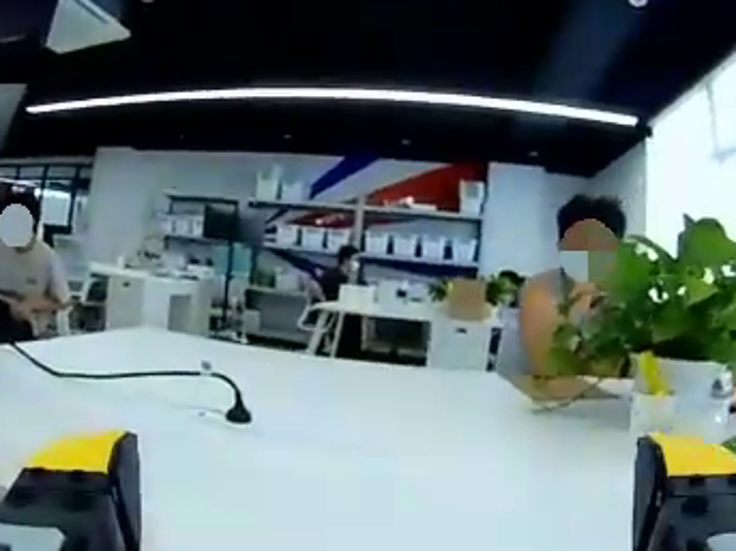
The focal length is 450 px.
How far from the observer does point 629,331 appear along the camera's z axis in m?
0.669

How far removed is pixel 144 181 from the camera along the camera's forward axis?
530.2 centimetres

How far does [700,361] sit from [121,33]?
11.897ft

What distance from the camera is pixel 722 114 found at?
2329mm

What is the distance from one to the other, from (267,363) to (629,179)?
423.2 centimetres

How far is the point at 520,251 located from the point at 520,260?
0.099 meters

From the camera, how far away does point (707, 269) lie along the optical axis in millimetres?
560

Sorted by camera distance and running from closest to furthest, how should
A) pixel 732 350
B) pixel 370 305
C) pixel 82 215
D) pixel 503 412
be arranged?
1. pixel 732 350
2. pixel 503 412
3. pixel 370 305
4. pixel 82 215

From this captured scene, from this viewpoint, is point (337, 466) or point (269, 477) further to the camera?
point (337, 466)

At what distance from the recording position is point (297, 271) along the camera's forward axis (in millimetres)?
5189

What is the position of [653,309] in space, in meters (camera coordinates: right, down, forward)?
(0.440, 0.062, 0.602)

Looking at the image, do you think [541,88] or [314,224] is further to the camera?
[314,224]

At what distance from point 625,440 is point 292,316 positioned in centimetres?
471.2

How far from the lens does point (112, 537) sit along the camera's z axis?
6.8 centimetres

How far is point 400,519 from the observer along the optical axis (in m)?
0.373

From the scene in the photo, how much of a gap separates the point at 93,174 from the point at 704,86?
6.917m

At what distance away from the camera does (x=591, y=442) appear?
0.585 meters

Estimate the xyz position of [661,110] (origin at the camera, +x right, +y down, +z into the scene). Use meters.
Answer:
(2.641, -1.442, 3.248)

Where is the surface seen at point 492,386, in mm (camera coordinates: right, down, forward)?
(273, 252, 962)

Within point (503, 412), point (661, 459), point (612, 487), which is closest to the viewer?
point (661, 459)

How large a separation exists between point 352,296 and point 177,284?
5.090 ft

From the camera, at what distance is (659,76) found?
2.804 m
